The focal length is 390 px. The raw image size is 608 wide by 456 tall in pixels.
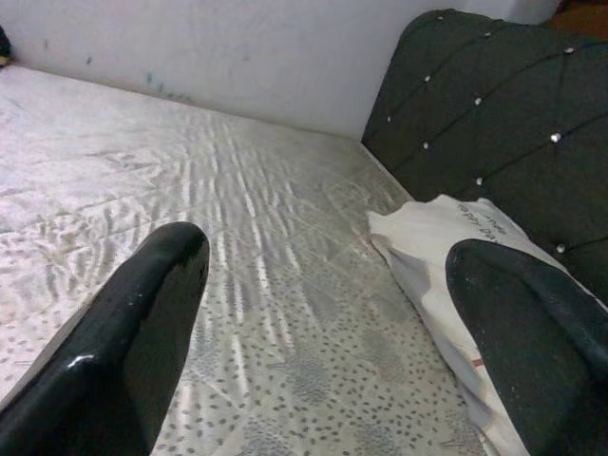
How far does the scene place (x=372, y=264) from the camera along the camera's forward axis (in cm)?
85.0

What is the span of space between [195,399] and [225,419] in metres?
0.044

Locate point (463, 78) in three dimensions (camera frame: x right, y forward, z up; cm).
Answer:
(45.5, 110.7, 42.9)

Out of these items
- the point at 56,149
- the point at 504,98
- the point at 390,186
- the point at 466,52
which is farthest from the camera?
the point at 390,186

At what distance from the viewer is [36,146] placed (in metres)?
0.836

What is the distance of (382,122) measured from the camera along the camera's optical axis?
58.12 inches

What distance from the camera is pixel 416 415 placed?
0.544m

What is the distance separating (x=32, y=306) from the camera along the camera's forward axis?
0.506m

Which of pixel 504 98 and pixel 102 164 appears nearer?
pixel 102 164

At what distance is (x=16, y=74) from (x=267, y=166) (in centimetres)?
78.9

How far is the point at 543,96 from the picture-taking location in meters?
0.873

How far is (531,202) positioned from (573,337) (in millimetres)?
939

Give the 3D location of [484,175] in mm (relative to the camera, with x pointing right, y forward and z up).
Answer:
(467, 998, 133)

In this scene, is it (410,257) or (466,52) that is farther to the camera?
(466,52)

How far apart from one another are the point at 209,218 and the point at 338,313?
1.104ft

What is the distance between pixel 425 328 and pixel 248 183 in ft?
1.807

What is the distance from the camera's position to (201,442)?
0.425m

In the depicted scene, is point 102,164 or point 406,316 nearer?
point 406,316

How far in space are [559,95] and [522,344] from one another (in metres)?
0.975

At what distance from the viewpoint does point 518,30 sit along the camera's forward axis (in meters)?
0.999

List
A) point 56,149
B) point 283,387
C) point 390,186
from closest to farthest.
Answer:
point 283,387 < point 56,149 < point 390,186

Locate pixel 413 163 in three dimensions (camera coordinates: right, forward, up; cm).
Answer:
(35.7, 127.2, 20.7)

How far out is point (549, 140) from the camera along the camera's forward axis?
84.8 centimetres
